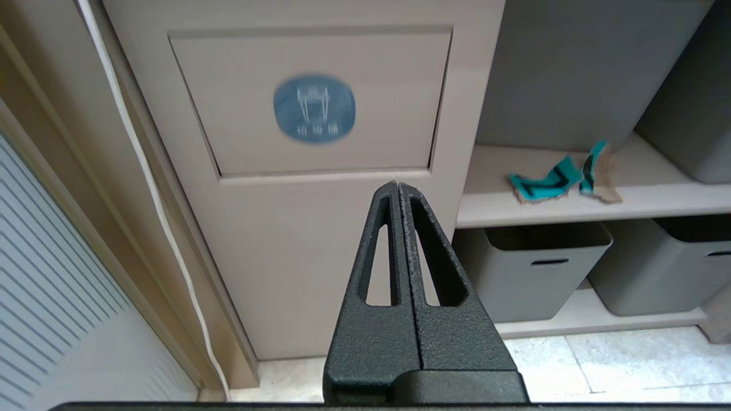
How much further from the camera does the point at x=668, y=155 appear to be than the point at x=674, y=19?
About 17.5 centimeters.
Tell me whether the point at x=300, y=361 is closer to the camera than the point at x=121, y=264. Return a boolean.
False
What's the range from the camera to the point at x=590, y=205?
Estimated at 66.2 centimeters.
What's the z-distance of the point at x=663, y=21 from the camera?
It's roughly 57.8 centimeters from the lens.
